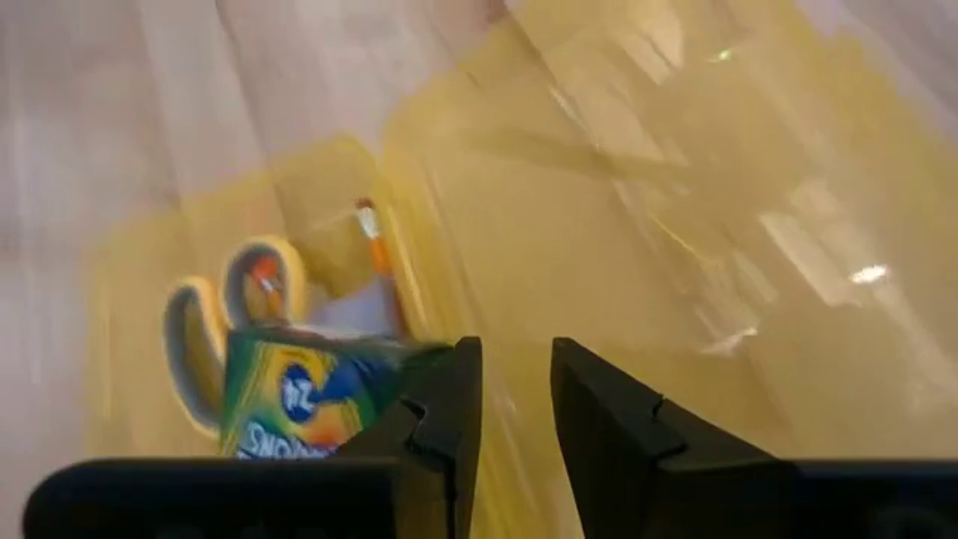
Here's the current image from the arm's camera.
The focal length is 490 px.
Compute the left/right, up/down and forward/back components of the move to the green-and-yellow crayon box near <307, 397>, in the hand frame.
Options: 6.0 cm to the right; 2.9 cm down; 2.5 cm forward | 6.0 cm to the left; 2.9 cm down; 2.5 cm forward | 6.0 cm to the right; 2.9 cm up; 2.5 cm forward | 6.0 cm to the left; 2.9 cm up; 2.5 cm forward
6.0 cm to the left; 2.9 cm down; 2.5 cm forward
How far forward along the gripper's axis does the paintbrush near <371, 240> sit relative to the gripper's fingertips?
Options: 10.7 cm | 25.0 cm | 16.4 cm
10.7 cm
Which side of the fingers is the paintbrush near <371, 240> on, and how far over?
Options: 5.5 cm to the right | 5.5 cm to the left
5.5 cm to the left
